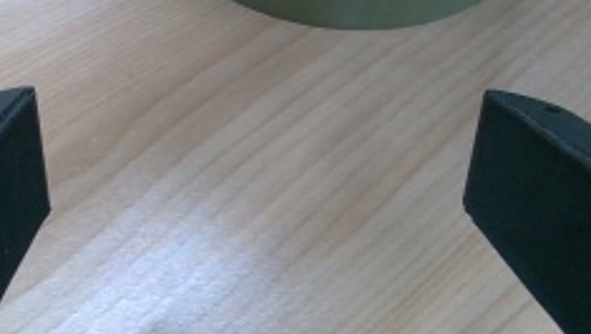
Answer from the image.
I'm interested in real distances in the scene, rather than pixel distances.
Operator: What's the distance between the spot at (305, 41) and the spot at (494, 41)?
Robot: 0.069 m
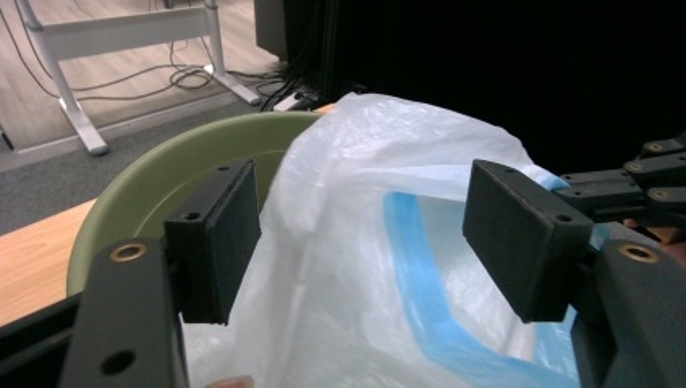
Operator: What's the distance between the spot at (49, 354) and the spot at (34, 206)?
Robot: 1.535 m
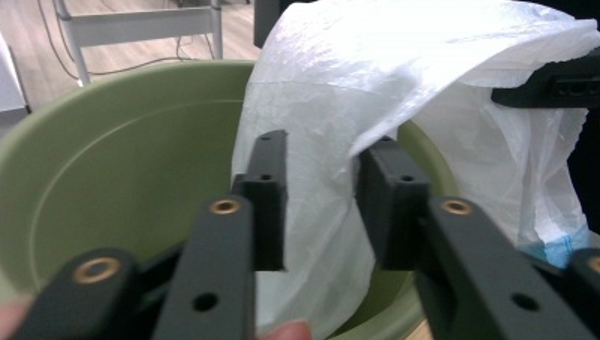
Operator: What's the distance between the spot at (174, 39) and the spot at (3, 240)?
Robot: 2.616 m
